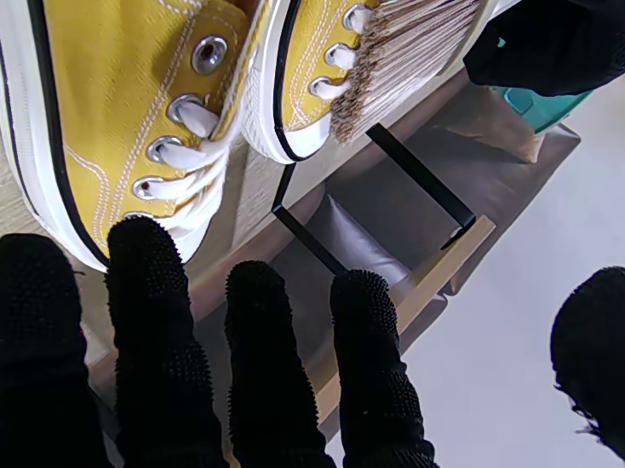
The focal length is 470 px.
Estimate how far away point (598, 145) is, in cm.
68.6
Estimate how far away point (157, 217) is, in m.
0.177
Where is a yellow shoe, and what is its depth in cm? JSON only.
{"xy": [117, 56], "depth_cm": 11.4}
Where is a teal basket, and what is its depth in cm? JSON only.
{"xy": [541, 110], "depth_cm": 40.3}
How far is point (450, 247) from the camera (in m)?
0.328
